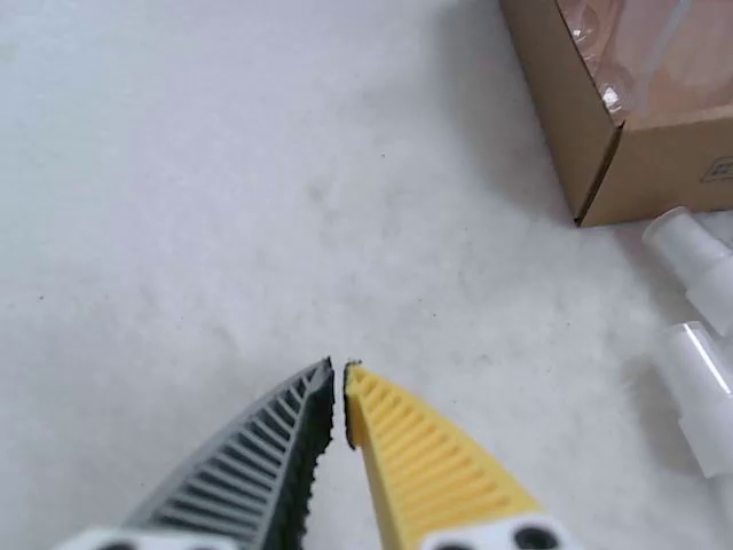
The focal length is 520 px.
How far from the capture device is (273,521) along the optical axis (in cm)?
8.4

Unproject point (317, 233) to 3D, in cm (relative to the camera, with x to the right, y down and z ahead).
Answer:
(-2.1, -1.9, 22.1)

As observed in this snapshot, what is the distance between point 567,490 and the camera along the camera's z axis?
0.543 ft

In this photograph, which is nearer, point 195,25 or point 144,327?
point 144,327

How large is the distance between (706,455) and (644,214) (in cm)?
9.1

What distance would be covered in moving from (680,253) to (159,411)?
0.654 ft

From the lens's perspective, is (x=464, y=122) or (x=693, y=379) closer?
(x=693, y=379)

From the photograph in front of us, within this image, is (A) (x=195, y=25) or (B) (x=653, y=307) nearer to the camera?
(B) (x=653, y=307)

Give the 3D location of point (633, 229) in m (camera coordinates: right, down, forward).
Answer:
(0.106, -0.019, 0.207)

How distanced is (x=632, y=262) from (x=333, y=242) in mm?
118

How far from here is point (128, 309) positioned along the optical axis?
0.21 m

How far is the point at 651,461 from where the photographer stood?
167 mm

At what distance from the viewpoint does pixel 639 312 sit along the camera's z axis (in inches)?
7.52

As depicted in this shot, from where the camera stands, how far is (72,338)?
20.9 centimetres

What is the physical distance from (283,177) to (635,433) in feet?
0.57

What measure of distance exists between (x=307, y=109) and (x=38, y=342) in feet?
0.52

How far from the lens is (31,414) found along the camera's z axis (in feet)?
0.64

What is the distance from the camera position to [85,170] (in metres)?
0.26

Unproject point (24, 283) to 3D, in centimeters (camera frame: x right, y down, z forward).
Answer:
(-15.3, 0.2, 23.2)

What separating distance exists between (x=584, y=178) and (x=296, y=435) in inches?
5.88

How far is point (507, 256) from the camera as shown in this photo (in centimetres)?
20.6
